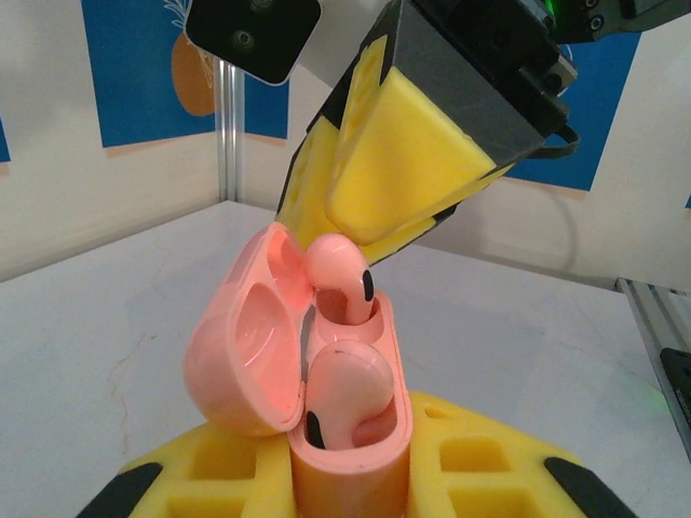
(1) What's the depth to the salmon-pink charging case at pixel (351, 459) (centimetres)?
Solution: 6.4 cm.
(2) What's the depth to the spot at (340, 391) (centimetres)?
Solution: 6.9 cm.
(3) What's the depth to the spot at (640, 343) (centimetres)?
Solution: 49.0 cm.
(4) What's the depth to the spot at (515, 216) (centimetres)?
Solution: 69.1 cm.
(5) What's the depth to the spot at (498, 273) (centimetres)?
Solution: 63.6 cm.
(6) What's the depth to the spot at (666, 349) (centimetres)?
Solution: 47.0 cm.
